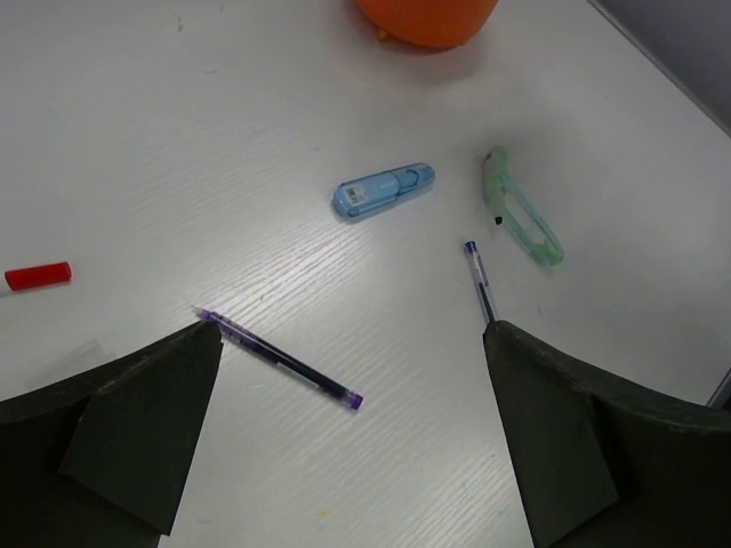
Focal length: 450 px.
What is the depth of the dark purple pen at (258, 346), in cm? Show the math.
True span ≈ 12.2 cm
Opposite edges: (193, 308), (360, 406)
Apparent span = sqrt((360 - 193)^2 + (406 - 308)^2) = 194 px
Distance = focal length * true span / apparent span = 450 * 12.2 / 194 = 28.3 cm
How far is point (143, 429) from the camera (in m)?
0.10
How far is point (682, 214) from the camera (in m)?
0.43
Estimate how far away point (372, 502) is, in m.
0.26
